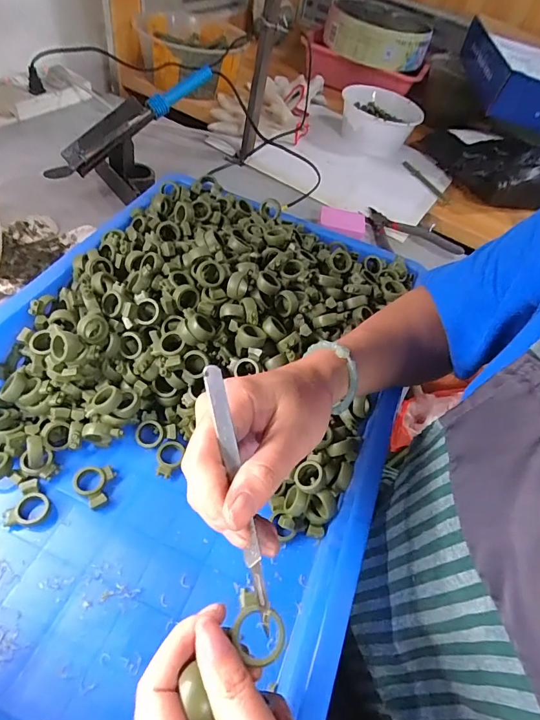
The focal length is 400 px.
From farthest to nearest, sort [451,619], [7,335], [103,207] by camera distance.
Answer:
[103,207], [7,335], [451,619]

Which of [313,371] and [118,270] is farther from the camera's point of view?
[118,270]

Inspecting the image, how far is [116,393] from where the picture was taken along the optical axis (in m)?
0.365

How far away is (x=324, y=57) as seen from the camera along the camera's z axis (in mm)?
1068

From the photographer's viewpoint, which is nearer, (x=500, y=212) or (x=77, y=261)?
(x=77, y=261)

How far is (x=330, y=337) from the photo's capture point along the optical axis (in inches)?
16.00

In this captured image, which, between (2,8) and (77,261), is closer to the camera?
(77,261)

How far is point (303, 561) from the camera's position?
13.63 inches

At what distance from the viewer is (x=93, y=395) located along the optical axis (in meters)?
0.371

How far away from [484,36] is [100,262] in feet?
3.350

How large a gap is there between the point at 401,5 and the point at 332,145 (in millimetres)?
605

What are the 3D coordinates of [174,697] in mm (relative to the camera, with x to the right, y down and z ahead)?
(-43, 153, 181)

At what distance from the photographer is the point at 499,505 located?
0.670 feet

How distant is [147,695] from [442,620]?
171 mm

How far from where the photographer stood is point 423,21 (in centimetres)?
118.6

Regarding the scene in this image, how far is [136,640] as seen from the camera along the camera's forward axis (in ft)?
0.968

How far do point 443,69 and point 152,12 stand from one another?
69.6 cm

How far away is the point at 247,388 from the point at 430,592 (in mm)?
172

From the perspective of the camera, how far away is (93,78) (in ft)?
2.940

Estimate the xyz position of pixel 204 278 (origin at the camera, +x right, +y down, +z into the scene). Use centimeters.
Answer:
(-6.5, -8.1, 39.9)

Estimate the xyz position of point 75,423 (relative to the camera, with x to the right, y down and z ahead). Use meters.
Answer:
(-0.176, 0.057, 0.364)

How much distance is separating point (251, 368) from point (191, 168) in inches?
22.67

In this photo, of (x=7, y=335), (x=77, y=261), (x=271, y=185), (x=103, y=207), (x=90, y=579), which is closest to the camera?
(x=90, y=579)
